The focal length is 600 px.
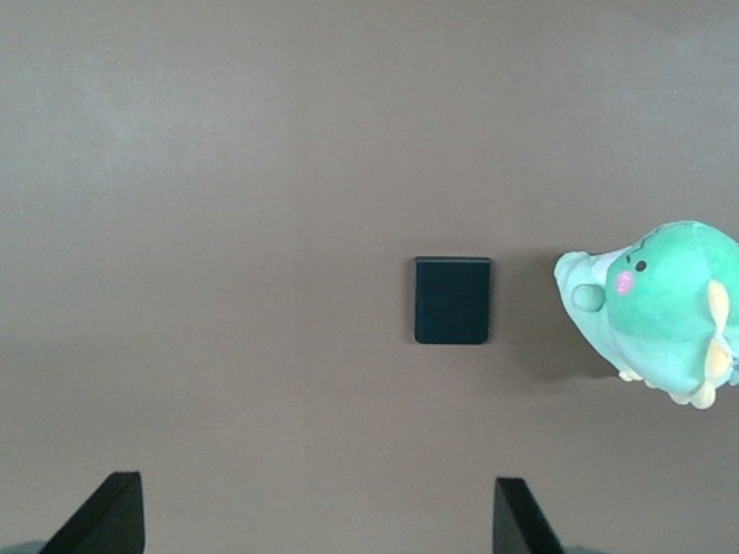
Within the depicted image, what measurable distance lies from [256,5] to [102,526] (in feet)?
1.735

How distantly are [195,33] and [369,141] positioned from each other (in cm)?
19.4

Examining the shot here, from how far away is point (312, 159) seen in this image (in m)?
0.572

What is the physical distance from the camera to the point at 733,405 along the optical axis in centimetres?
58.8

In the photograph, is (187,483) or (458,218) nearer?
(458,218)

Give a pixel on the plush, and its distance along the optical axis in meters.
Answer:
(668, 306), 0.405 meters

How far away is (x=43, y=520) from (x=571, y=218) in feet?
2.086

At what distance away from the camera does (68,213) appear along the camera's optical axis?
0.590 metres

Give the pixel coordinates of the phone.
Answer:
[454, 300]

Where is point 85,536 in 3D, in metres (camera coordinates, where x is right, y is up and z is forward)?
(-0.057, -0.052, 0.119)

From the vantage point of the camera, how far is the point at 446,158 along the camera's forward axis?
0.567 m

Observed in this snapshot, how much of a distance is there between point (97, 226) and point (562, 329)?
0.471 meters

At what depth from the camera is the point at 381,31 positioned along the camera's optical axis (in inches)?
21.75

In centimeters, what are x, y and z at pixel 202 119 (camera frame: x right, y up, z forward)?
(-16.0, 15.2, 57.1)

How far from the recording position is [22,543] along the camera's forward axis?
0.640m

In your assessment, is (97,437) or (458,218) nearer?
(458,218)

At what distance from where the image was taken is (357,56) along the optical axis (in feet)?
1.826

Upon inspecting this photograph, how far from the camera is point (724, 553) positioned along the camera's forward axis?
2.002 ft

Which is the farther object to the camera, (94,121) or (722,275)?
(94,121)
